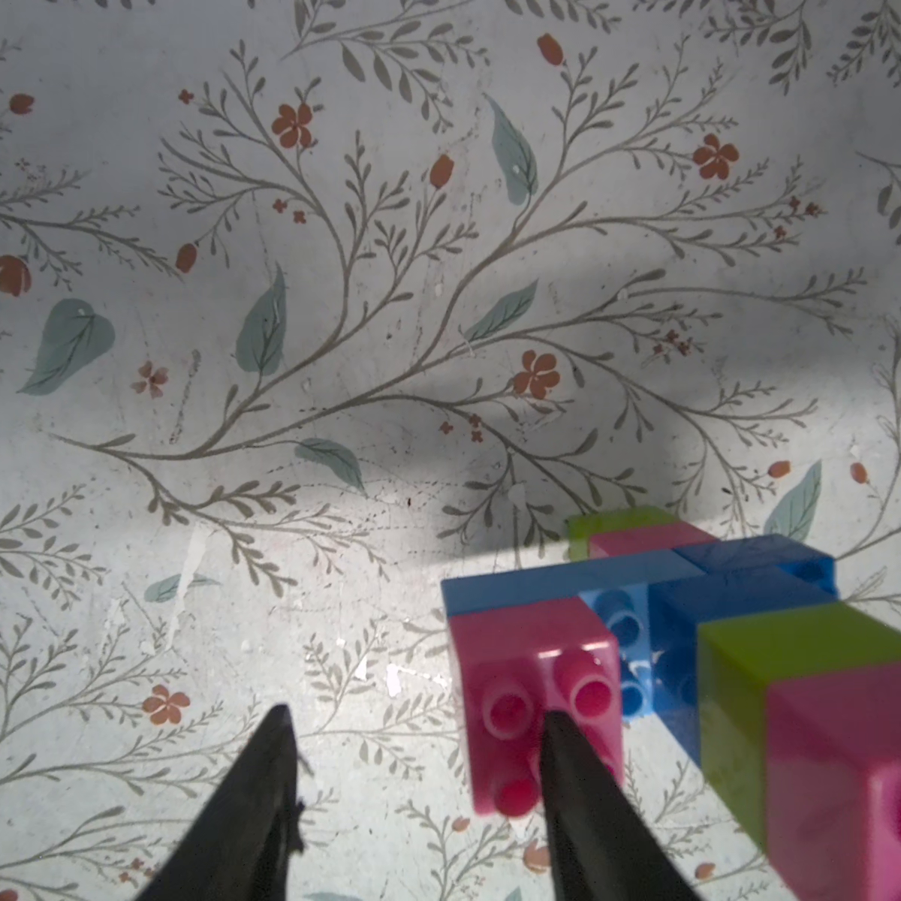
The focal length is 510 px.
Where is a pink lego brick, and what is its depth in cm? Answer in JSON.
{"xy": [536, 655], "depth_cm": 9.8}
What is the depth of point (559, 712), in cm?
9.2
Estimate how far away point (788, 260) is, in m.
0.176
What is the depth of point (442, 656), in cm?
17.8
